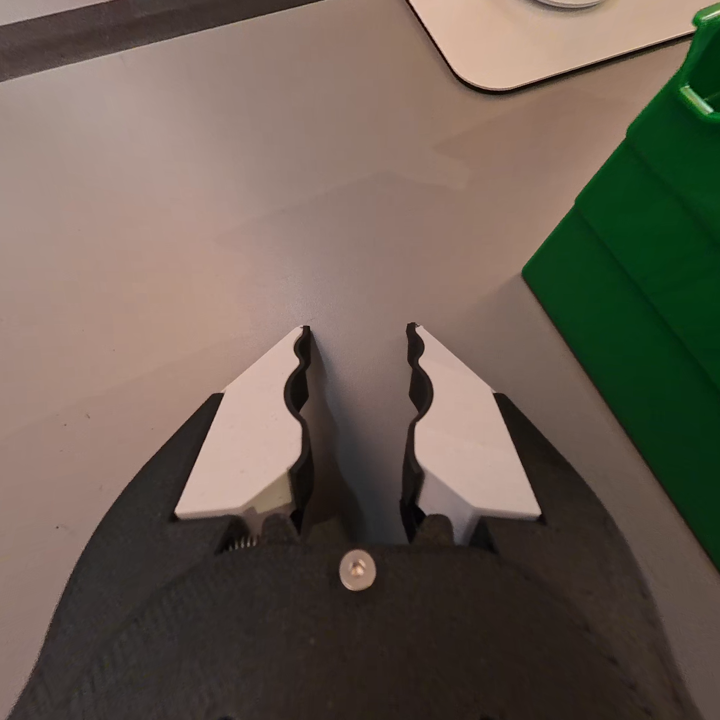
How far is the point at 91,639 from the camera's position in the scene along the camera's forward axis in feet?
0.147

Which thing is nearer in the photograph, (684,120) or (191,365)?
(684,120)

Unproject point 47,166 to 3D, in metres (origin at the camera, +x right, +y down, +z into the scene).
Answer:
(-0.176, -0.109, 0.170)

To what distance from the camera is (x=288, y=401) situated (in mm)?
91

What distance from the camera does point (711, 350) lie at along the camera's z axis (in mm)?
95

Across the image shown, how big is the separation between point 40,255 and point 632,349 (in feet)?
0.925

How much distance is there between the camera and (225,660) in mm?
40

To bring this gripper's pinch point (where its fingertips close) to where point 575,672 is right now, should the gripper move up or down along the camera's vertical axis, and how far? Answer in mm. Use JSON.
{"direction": "down", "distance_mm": 56}

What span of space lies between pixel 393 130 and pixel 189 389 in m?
0.191

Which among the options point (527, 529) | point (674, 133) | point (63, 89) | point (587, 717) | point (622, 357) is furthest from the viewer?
point (63, 89)

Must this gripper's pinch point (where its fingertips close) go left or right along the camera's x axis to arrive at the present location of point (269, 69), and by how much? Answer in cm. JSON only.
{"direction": "left", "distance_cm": 5.9}

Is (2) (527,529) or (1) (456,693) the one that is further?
(2) (527,529)

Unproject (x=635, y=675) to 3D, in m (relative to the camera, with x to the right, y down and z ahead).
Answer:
(0.038, 0.043, 0.041)

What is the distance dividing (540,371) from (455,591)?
13.6cm

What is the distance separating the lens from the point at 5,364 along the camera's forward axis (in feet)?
0.466

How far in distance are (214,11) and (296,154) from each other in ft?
0.436

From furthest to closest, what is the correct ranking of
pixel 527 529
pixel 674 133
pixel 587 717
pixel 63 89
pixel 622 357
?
pixel 63 89 → pixel 622 357 → pixel 674 133 → pixel 527 529 → pixel 587 717

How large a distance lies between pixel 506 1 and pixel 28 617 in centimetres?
43.0

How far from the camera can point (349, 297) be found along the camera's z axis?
160 millimetres

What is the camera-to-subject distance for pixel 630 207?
0.098 meters

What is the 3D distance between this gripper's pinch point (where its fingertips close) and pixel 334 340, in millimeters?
14

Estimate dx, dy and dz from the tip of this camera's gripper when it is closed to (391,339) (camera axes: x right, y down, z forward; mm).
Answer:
(16, 5, 4)

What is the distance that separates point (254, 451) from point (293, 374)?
3.1cm

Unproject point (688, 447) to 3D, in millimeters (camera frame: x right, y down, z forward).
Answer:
(129, 34, 118)

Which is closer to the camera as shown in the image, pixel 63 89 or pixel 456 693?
pixel 456 693

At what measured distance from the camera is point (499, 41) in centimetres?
20.2

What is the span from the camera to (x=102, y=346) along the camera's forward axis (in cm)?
14.7
